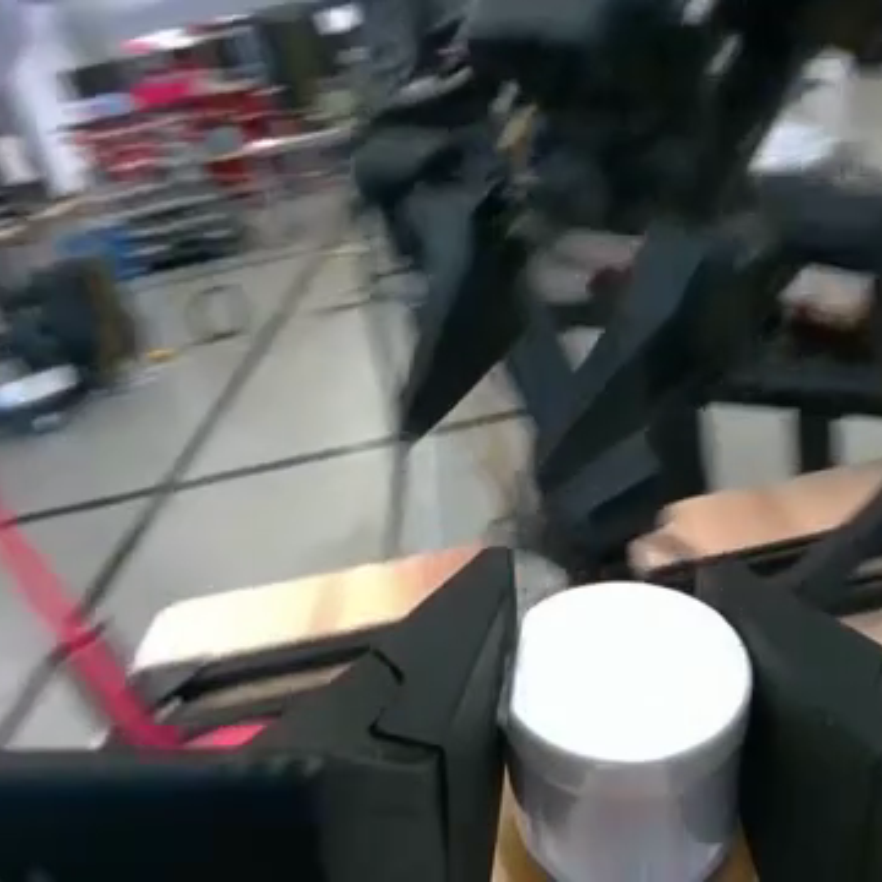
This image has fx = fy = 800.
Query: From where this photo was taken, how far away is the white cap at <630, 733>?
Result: About 77 millimeters
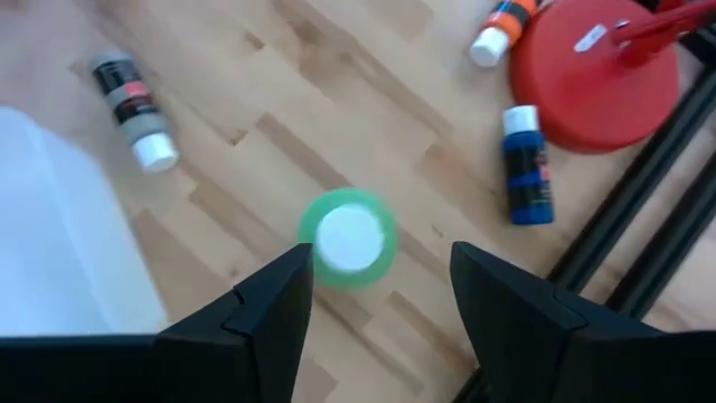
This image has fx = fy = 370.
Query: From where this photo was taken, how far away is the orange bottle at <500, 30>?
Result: About 309 millimeters
